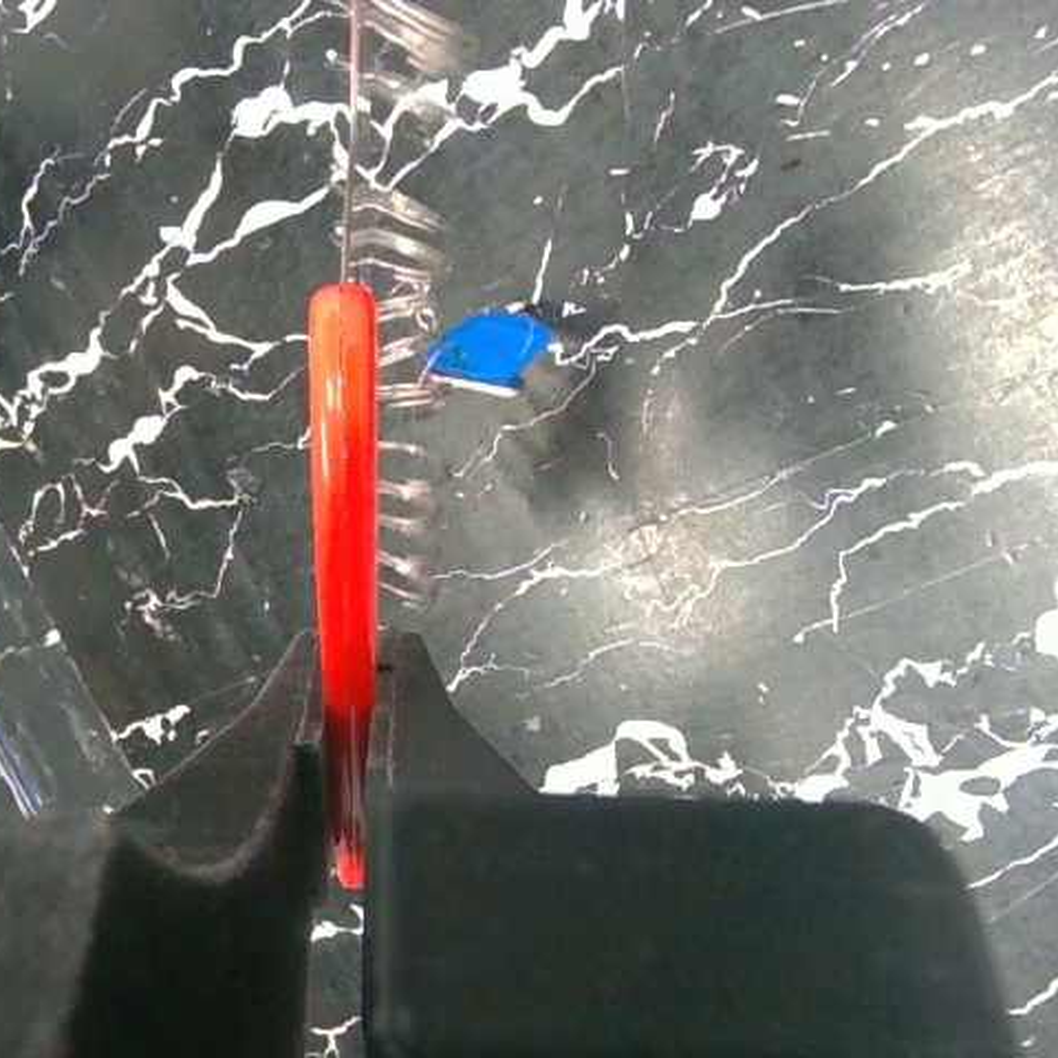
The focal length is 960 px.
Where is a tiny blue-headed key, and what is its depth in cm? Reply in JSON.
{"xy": [497, 342], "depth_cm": 26.5}
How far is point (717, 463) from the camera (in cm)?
25.0
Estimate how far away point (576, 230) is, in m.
0.25
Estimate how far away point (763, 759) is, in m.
0.27
